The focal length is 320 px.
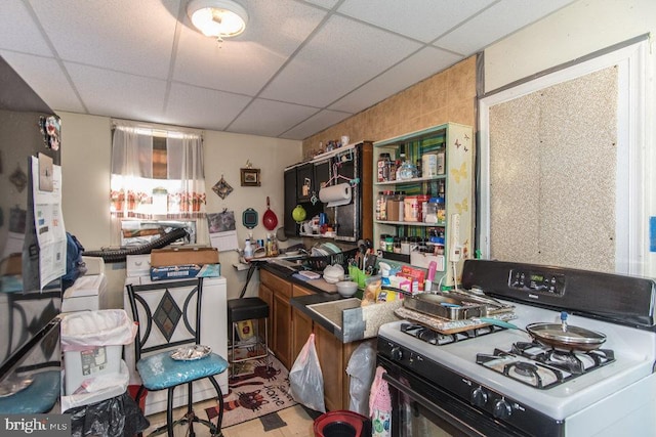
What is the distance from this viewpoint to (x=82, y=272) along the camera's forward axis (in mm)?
2135

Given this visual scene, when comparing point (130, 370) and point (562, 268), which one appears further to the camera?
point (130, 370)

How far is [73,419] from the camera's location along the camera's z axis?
59.2 inches

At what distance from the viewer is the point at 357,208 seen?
262 cm

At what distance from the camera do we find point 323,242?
3.57 m

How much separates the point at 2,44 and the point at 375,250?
8.53 feet

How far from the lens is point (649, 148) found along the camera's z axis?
1248 mm

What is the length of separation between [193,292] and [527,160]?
2211 millimetres

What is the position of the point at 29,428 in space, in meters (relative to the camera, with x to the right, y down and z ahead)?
(-0.67, 0.47, 0.71)

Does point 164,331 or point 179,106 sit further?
point 179,106

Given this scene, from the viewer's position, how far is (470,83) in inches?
76.4

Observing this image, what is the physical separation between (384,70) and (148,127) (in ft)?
8.29

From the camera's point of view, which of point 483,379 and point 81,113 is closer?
point 483,379

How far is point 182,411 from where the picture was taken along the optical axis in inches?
90.5

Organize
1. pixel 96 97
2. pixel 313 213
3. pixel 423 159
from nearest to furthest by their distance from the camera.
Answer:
pixel 423 159
pixel 96 97
pixel 313 213

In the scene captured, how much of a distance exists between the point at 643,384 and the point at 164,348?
8.02ft

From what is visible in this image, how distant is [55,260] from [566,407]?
150cm

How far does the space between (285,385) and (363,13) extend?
265cm

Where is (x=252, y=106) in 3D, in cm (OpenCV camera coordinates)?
(-67, -100, 285)

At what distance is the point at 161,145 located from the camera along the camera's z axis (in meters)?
3.38

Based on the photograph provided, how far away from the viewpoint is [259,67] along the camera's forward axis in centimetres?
207

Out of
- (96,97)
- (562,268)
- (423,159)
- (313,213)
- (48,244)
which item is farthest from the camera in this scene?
(313,213)

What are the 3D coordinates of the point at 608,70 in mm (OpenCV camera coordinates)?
(1190, -631, 1353)
